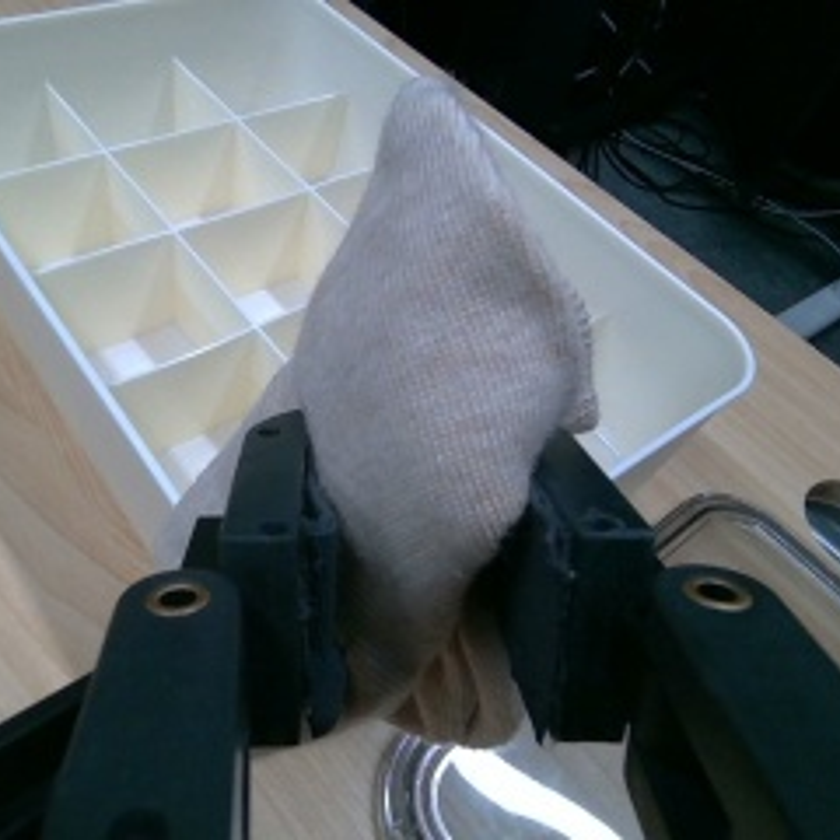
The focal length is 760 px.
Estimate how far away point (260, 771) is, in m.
0.222
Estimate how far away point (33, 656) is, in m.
0.232
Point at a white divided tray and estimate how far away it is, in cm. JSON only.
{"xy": [75, 166], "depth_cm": 30.6}
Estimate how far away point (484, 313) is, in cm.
8.1
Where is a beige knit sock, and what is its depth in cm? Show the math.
Position in the image: (435, 376)
Opposite edges: (347, 712), (489, 163)
Size in pixels = √((489 - 347)² + (712 - 163)²) = 567 px
Real size ≈ 6.5 cm
Distance = focal length × real size / size in pixels = 760 × 6.5 / 567 = 8.7 cm
